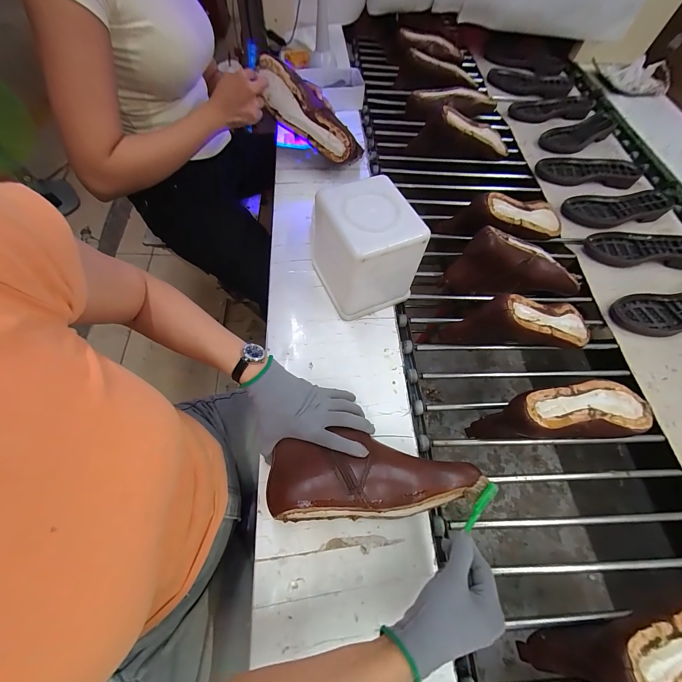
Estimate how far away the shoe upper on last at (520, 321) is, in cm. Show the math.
Opposite edges: (437, 328), (589, 332)
Physical size ≈ 27.6 cm
Apparent size = √((589 - 437)² + (332 - 328)²) = 152 px
Focal length ≈ 300 px
Distance from the camera = focal length × physical size / apparent size = 300 × 27.6 / 152 = 54.5 cm
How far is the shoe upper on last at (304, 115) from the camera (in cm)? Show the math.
Opposite edges: (257, 69), (363, 150)
Physical size ≈ 29.1 cm
Apparent size = √((363 - 257)² + (150 - 69)²) = 133 px
Distance from the camera = focal length × physical size / apparent size = 300 × 29.1 / 133 = 65.6 cm
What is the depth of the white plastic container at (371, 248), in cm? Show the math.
Opposite edges: (371, 176), (370, 314)
Physical size ≈ 23.4 cm
Apparent size = √((371 - 370)² + (314 - 176)²) = 138 px
Distance from the camera = focal length × physical size / apparent size = 300 × 23.4 / 138 = 50.9 cm
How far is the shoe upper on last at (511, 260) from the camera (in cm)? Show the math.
Opposite edges: (442, 278), (579, 282)
Physical size ≈ 27.7 cm
Apparent size = √((579 - 442)² + (282 - 278)²) = 137 px
Distance from the camera = focal length × physical size / apparent size = 300 × 27.7 / 137 = 60.7 cm
